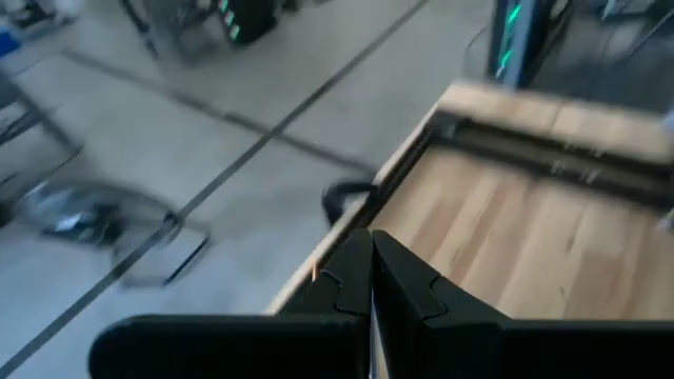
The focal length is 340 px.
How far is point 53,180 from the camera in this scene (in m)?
1.202

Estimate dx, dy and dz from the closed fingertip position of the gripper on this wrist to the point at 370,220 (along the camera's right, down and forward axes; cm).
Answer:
(3.4, 2.1, 37.4)

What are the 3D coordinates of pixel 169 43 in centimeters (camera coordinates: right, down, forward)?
(-157.8, -137.7, 313.9)

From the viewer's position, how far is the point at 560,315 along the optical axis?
35.7cm

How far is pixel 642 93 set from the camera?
1628 millimetres

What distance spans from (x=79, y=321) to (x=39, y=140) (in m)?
1.783

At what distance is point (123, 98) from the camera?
2828 mm

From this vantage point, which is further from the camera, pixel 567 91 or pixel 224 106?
pixel 224 106

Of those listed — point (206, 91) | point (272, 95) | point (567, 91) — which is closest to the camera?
point (567, 91)

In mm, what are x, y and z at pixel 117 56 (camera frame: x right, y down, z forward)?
(-2306, -1413, 3511)

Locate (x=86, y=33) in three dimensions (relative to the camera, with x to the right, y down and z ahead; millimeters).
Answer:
(-3128, -1972, 4183)

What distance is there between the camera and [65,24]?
4.582 m

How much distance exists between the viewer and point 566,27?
202.4 cm

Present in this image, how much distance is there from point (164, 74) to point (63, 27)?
282.1cm

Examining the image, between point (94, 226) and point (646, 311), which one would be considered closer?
point (646, 311)

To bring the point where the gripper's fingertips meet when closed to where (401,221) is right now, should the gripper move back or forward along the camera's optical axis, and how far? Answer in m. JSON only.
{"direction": "forward", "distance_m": 0.366}

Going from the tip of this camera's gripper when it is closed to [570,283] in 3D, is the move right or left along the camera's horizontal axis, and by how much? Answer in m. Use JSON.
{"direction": "right", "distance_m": 0.248}

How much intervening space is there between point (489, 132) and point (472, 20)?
2.589m

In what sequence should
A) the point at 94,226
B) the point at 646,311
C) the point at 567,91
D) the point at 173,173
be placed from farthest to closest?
the point at 173,173
the point at 567,91
the point at 94,226
the point at 646,311

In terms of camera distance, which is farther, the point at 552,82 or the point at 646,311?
the point at 552,82

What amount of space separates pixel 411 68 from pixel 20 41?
4.922 m

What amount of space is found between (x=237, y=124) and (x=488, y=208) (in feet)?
6.736

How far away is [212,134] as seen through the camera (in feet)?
7.324

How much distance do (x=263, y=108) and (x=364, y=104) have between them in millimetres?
697

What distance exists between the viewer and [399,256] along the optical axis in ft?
0.276

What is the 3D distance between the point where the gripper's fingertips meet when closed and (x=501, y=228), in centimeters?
38.6

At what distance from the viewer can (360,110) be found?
2115 millimetres
